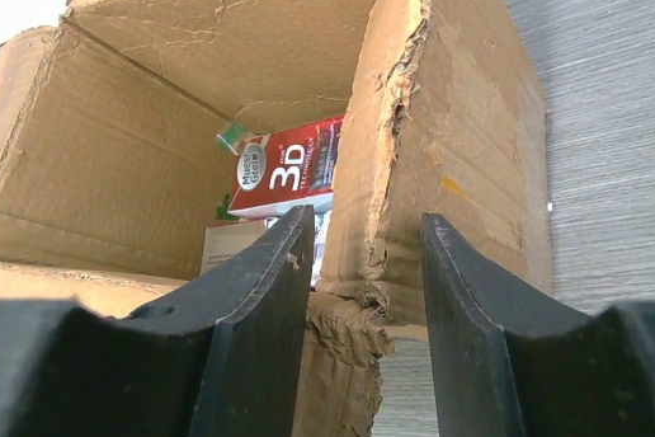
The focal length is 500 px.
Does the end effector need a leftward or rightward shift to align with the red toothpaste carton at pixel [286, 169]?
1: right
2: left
2
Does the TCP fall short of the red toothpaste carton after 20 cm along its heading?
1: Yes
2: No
2
